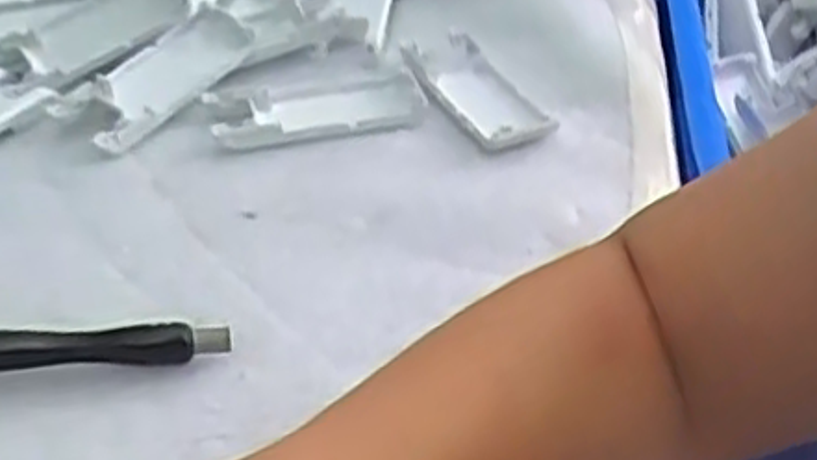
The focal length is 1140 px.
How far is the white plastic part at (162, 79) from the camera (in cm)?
56.7
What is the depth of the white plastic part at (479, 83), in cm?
58.9
